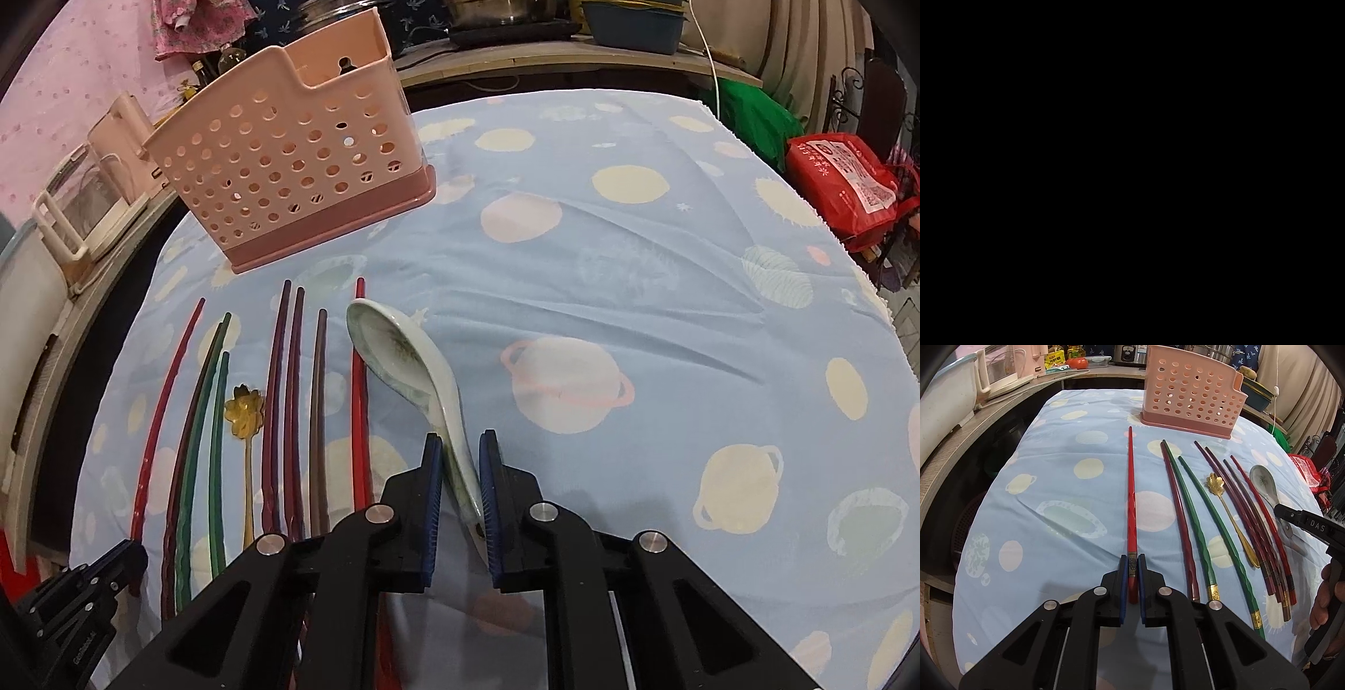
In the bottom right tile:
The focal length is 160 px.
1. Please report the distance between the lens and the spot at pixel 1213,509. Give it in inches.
Roughly 6.1 inches.
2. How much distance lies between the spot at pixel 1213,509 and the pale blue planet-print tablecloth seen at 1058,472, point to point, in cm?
Approximately 17.5 centimeters.
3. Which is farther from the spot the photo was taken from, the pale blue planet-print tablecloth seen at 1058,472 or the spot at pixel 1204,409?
the spot at pixel 1204,409
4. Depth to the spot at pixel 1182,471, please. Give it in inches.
It's roughly 7.4 inches from the lens.
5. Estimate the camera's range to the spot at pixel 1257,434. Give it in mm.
The camera is 325 millimeters from the spot at pixel 1257,434.
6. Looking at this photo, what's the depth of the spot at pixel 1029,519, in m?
Close to 0.136 meters.
